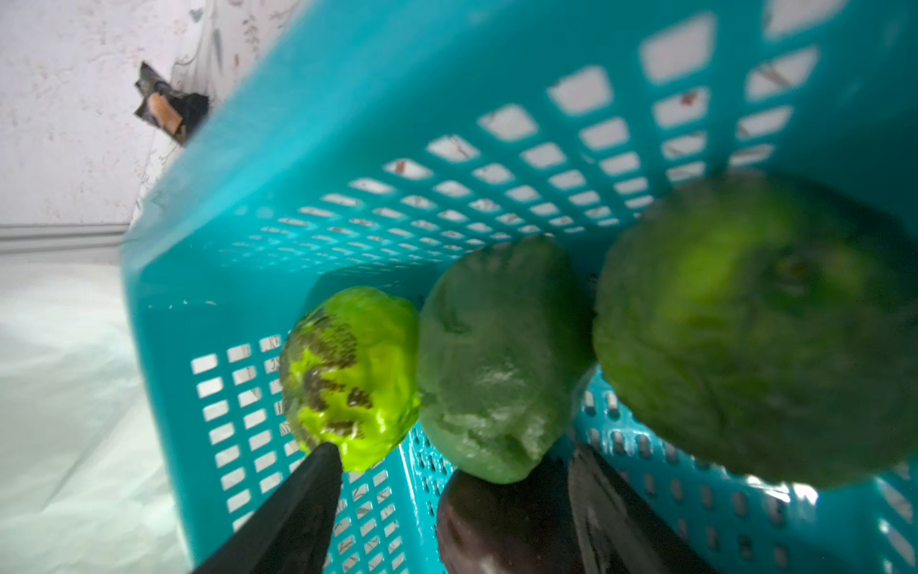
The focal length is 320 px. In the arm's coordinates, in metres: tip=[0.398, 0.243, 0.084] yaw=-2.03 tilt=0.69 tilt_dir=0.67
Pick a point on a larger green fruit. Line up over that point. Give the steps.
Larger green fruit: at (745, 323)
Where the gripper would land: (468, 454)
Gap right in the picture ≈ 0.058 m
Gap up in the picture ≈ 0.052 m
Picture right, in the arm's axes = (cos(yaw), sin(yaw)) = (cos(-2.03), sin(-2.03)) = (-0.443, -0.896)
Picture up, in the arm's axes = (-sin(yaw), cos(yaw)) = (0.896, -0.443)
Move = gap right * picture right + gap up * picture up = 0.058 * (-0.443, -0.896) + 0.052 * (0.896, -0.443) = (0.021, -0.075) m
Goal = tip + move = (0.398, 0.243) + (0.021, -0.075) = (0.419, 0.168) m
Length of the move = sqrt(0.021^2 + (-0.075)^2) = 0.078 m
Already lined up (within 0.02 m)? 0.078 >= 0.02, so no
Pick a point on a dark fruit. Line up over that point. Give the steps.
Dark fruit: at (496, 526)
Where the gripper would land: (468, 454)
Gap right in the picture ≈ 0.005 m
Gap up in the picture ≈ -0.032 m
Picture right, in the arm's axes = (cos(yaw), sin(yaw)) = (cos(-2.03), sin(-2.03)) = (-0.443, -0.896)
Picture up, in the arm's axes = (-sin(yaw), cos(yaw)) = (0.896, -0.443)
Move = gap right * picture right + gap up * picture up = 0.005 * (-0.443, -0.896) + (-0.032) * (0.896, -0.443) = (-0.031, 0.010) m
Goal = tip + move = (0.398, 0.243) + (-0.031, 0.010) = (0.367, 0.253) m
Length of the move = sqrt((-0.031)^2 + 0.010^2) = 0.033 m
Already lined up (within 0.02 m)? 0.033 >= 0.02, so no
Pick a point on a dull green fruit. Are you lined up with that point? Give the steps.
Dull green fruit: at (496, 358)
Where the gripper would land: (468, 454)
Gap right in the picture ≈ 0.007 m
Gap up in the picture ≈ 0.030 m
Picture right, in the arm's axes = (cos(yaw), sin(yaw)) = (cos(-2.03), sin(-2.03)) = (-0.443, -0.896)
Picture up, in the arm's axes = (-sin(yaw), cos(yaw)) = (0.896, -0.443)
Move = gap right * picture right + gap up * picture up = 0.007 * (-0.443, -0.896) + 0.030 * (0.896, -0.443) = (0.024, -0.020) m
Goal = tip + move = (0.398, 0.243) + (0.024, -0.020) = (0.422, 0.223) m
Length of the move = sqrt(0.024^2 + (-0.020)^2) = 0.031 m
Lined up (within 0.02 m)? 0.031 >= 0.02, so no
